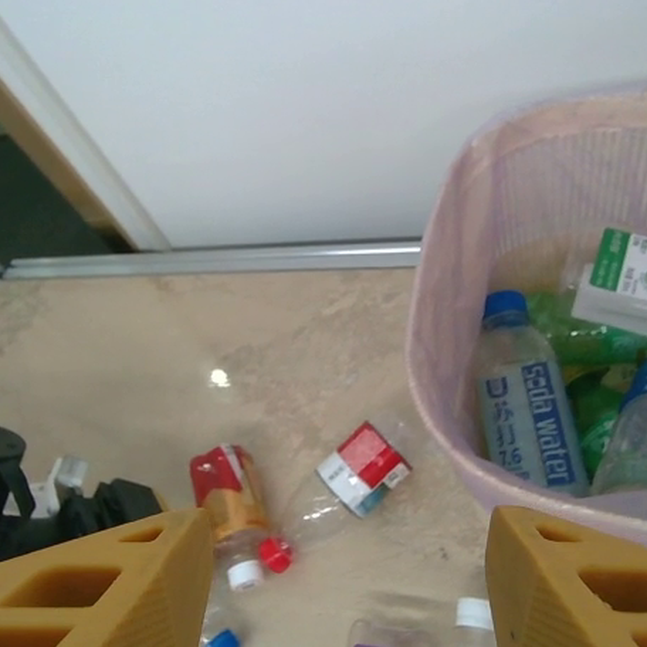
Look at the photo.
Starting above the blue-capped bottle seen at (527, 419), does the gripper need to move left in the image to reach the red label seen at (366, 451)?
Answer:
yes
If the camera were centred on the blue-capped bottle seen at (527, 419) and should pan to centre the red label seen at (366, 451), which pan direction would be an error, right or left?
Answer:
right
